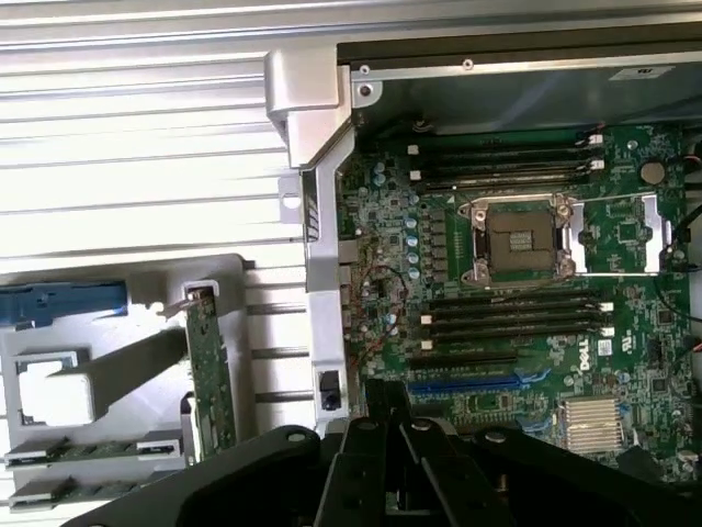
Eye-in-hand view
Of the surface at (479, 92) and the motherboard at (614, 329), which is a longer way from the camera?
=> the motherboard at (614, 329)
What's the distance to the surface at (135, 199) from the camera position (centimetres)?
=> 37.5 centimetres
If I'm looking through this camera, how far away is the surface at (137, 163) (centimetres)?
=> 37.3 centimetres
Distance, the motherboard at (614, 329) to the surface at (358, 265) (centimetres)?
=> 22.5 centimetres
Distance of the surface at (137, 394) from the lens (centimetres)?
=> 37.3 centimetres
the surface at (208, 47) further than 50 centimetres from cam
=> no
